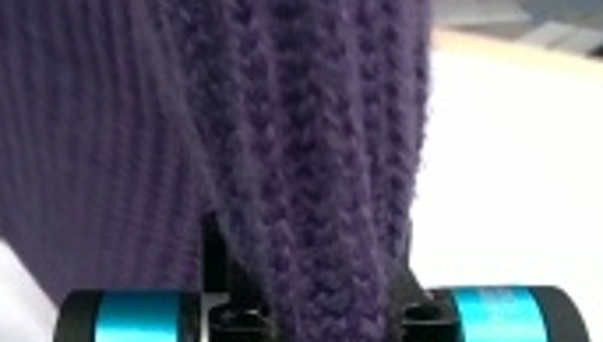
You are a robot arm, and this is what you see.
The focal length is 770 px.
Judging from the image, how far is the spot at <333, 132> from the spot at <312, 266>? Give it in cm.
1.4 centimeters
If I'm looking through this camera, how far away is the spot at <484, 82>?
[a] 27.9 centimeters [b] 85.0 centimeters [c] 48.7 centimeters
c
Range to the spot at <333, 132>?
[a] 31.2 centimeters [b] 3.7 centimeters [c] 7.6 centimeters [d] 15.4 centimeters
c
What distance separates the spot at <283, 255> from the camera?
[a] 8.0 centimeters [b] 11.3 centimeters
a
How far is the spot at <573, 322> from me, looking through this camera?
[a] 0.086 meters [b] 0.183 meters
a
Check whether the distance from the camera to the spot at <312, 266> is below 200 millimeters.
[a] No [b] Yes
b
